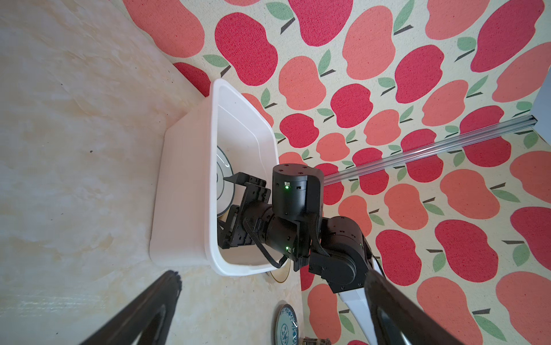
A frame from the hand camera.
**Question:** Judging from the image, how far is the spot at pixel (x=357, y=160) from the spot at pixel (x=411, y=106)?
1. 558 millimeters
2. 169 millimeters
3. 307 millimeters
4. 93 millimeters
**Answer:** 3

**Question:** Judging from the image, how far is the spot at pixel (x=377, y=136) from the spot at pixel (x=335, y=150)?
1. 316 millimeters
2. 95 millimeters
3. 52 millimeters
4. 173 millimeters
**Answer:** 4

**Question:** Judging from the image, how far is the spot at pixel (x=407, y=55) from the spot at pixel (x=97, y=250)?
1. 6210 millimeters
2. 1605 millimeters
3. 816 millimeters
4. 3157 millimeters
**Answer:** 3

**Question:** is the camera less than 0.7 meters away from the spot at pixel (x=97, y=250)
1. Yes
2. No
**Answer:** 1

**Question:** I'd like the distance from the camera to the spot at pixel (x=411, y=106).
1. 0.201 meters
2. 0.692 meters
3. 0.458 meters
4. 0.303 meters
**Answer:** 2

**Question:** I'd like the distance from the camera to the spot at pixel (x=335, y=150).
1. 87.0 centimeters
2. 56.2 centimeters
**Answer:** 1

